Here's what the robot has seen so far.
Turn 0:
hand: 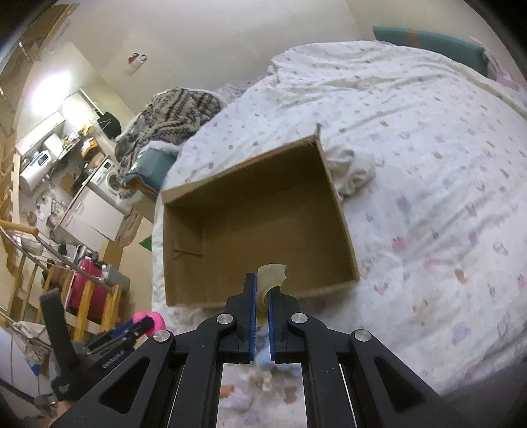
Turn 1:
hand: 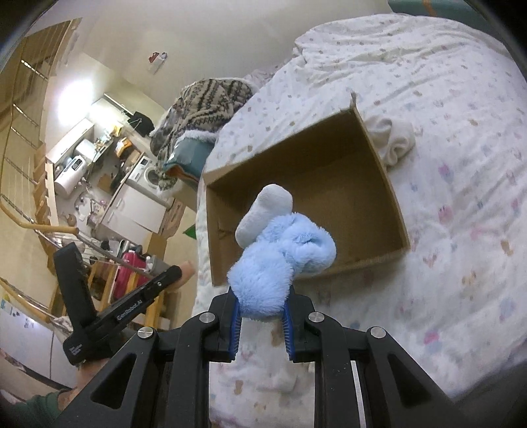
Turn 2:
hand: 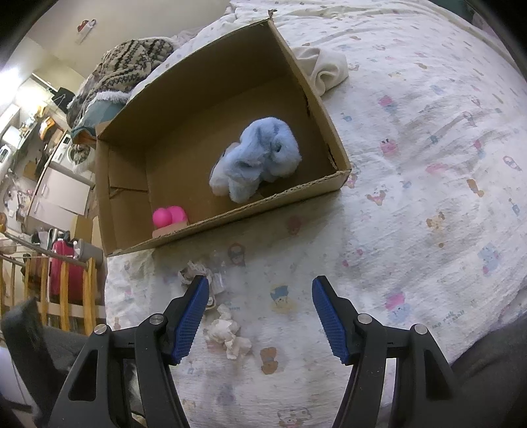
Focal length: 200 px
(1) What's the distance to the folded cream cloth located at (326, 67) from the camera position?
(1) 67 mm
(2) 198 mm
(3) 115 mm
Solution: (2)
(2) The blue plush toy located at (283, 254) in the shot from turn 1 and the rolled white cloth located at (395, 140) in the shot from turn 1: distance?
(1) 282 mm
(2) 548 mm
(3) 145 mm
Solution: (1)
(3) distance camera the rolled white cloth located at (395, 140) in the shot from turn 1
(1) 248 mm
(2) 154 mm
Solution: (1)
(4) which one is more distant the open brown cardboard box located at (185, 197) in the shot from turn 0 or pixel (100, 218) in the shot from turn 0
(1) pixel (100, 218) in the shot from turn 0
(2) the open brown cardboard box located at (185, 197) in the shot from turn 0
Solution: (1)
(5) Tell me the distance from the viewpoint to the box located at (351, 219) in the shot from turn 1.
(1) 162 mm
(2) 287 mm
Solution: (2)
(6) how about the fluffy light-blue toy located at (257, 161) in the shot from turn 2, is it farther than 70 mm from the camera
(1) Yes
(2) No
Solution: (1)
